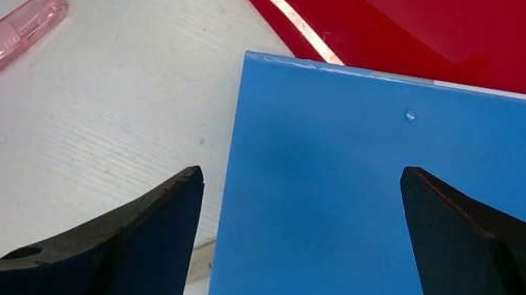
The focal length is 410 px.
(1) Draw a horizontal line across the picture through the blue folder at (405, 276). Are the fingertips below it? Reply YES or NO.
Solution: NO
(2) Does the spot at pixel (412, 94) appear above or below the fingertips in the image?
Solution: above
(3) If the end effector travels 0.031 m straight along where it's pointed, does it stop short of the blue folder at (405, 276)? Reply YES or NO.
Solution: NO
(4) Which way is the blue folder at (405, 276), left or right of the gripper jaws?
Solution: right
